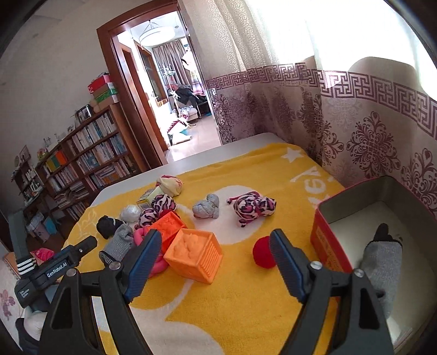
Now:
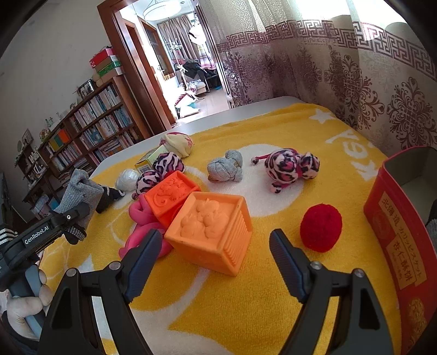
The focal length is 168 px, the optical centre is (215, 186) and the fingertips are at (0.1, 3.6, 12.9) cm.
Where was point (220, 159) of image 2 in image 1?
[201, 202]
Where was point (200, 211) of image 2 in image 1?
[185, 241]
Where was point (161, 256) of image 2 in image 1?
[160, 271]
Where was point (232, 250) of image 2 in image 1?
[206, 266]
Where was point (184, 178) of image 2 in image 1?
[175, 218]
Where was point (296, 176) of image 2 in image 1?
[256, 215]
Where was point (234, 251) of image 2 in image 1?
[208, 267]
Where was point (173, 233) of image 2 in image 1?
[168, 255]
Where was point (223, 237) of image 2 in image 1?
[199, 257]
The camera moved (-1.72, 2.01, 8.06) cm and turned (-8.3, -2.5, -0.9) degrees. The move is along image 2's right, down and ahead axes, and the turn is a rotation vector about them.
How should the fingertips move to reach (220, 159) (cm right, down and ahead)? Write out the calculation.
In image 1: (201, 202)
Lens distortion: small
With the camera's turn undone = (201, 202) rotated by (8.3, 2.5, 0.9) degrees = (208, 177)
Shift in y = 177 - 159 = 18 px
Pixels from centre = 177 - 186 = -9 px
Depth = (focal length * move down - pixels from centre * move ahead) / shift = (168 * 2.01 - (-9) * 8.06) / 18 = (337.68 - (-72.54)) / 18 = 410.22 / 18 = 22.8 cm
Right of the camera = (x - centre x) * depth / focal length = (220 - 215) * 22.8 / 168 = 0.7 cm
Down from the camera = (y - centre y) * depth / focal length = (159 - 186) * 22.8 / 168 = -3.7 cm
From the fingertips = (right, down, depth) - fingertips = (0.7, -3.7, 22.8) - (0.1, 3.6, 12.9) = (0.6, -7.3, 9.9) cm
Between the fingers? no
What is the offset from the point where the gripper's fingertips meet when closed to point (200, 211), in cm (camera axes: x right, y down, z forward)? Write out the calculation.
In image 1: (185, 241)
Lens distortion: small
With the camera's turn undone = (185, 241) rotated by (8.3, 2.5, 0.9) degrees = (193, 214)
Shift in x = 193 - 200 = -7 px, too small to triangulate
Depth ≈ 14.0 cm
Right of the camera = (x - centre x) * depth / focal length = (200 - 215) * 14.0 / 168 = -1.2 cm
Down from the camera = (y - centre y) * depth / focal length = (211 - 186) * 14.0 / 168 = 2.1 cm
From the fingertips = (right, down, depth) - fingertips = (-1.2, 2.1, 14.0) - (0.1, 3.6, 12.9) = (-1.3, -1.5, 1.1) cm
Between the fingers? maybe
